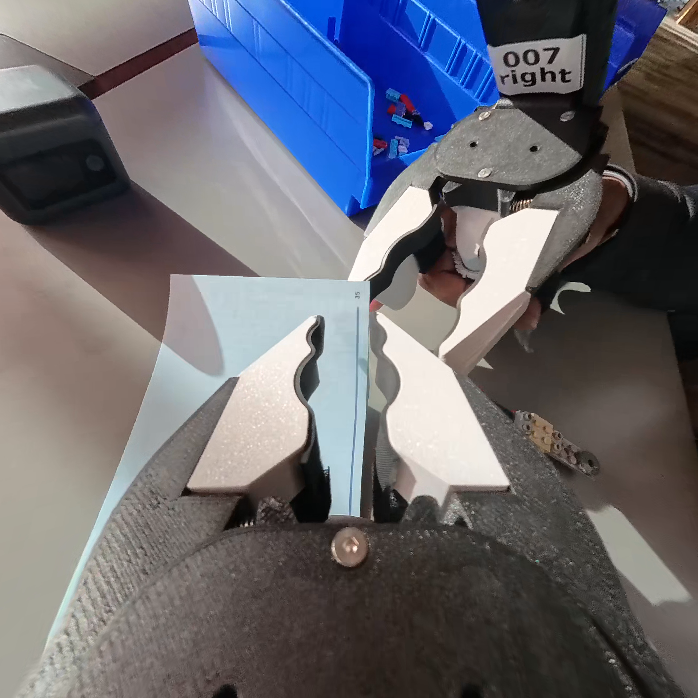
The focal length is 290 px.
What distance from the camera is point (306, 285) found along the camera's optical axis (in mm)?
167

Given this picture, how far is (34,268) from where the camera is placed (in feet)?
0.60

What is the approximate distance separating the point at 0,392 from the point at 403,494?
0.21 meters

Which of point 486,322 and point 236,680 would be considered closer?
point 236,680

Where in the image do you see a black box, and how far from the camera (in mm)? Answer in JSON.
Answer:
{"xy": [49, 151], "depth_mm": 172}

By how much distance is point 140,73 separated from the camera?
284 millimetres

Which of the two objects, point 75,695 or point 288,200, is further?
point 288,200

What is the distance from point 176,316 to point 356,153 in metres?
0.17

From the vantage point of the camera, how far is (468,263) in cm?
18.4

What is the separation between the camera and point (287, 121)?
0.26 metres

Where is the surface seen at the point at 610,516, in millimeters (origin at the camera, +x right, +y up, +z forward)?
(174, -111, 195)

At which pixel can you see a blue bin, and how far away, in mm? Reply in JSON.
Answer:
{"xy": [302, 76], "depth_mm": 210}

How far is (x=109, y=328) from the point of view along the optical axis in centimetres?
17.7

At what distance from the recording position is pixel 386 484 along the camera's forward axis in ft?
0.56

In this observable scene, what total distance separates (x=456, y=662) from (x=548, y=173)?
0.17 meters

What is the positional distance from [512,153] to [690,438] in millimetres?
277

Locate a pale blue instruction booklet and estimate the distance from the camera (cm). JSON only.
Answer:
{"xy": [245, 313], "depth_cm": 19.2}

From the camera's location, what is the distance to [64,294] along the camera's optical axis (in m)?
0.18

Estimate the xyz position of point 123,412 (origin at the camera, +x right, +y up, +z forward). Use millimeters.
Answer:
(-123, -35, 159)

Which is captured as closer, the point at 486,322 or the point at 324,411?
the point at 486,322
